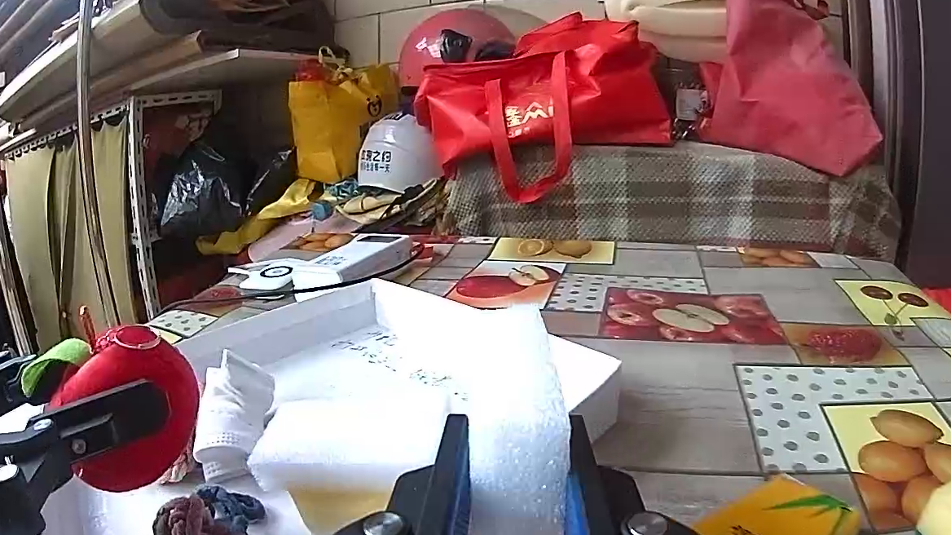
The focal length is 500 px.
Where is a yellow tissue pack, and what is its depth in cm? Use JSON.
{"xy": [785, 510], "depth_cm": 17.2}
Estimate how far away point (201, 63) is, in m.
0.74
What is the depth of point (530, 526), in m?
0.10
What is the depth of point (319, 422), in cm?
21.3
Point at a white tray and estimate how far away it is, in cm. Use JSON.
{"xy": [345, 338], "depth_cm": 41.1}
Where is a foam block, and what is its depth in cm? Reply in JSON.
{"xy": [517, 408], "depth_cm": 10.2}
